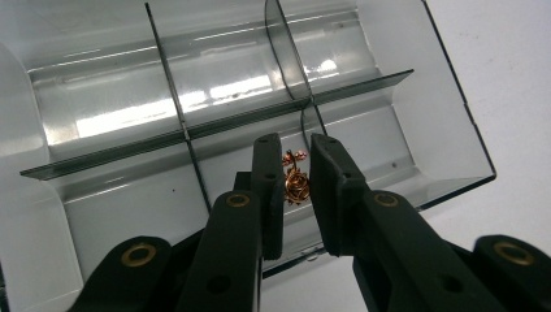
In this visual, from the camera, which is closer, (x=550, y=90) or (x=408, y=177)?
(x=408, y=177)

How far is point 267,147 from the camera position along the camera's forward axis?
3.86 inches

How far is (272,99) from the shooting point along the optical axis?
0.496 ft

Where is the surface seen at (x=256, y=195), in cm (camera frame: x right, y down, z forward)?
(-0.5, 1.1, 7.8)

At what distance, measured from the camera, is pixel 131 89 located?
0.14m

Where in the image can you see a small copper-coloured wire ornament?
(294, 180)

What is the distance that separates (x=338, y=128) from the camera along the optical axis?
157mm

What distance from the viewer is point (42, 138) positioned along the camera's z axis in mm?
126

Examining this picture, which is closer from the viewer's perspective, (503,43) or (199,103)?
(199,103)

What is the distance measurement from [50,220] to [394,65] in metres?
0.19

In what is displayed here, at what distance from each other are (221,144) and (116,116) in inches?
2.02

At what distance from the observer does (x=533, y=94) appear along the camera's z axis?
0.636ft

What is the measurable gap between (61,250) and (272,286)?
9.5 cm

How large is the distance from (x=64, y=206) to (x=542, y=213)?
0.27 metres

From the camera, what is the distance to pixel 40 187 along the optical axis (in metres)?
0.12

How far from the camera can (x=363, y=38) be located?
0.17m

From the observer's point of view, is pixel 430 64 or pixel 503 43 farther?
pixel 503 43

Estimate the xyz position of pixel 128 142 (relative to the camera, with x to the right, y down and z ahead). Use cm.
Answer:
(-6.9, -0.6, 13.3)
